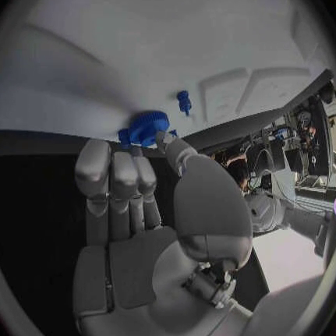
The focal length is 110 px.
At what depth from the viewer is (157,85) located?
8.6 centimetres

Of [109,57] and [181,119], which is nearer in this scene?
[109,57]

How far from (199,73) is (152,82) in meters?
0.044

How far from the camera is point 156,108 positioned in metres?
0.123

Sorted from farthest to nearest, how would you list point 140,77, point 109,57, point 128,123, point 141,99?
point 128,123 → point 141,99 → point 140,77 → point 109,57

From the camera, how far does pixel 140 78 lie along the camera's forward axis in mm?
72

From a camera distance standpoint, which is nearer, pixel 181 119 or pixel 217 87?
pixel 217 87

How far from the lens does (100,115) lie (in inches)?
3.87

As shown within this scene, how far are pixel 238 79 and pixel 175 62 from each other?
0.227ft

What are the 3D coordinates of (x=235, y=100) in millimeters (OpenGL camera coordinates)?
(100, 79, -126)

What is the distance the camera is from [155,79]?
0.258 feet

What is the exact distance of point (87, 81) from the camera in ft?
0.174

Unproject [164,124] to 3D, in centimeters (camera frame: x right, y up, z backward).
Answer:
(-0.4, 4.7, -13.5)

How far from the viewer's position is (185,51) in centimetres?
5.6

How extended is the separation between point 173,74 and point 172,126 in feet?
0.364

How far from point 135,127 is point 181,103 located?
0.203 ft

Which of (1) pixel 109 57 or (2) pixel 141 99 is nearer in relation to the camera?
(1) pixel 109 57

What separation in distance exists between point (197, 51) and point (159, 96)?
0.185 ft

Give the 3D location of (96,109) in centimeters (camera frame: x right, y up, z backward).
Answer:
(-7.2, 4.8, -8.6)

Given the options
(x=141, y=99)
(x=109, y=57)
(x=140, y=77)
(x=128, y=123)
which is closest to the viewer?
(x=109, y=57)

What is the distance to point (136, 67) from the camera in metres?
0.061

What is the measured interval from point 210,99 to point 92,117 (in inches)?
5.52

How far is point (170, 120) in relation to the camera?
0.537 ft
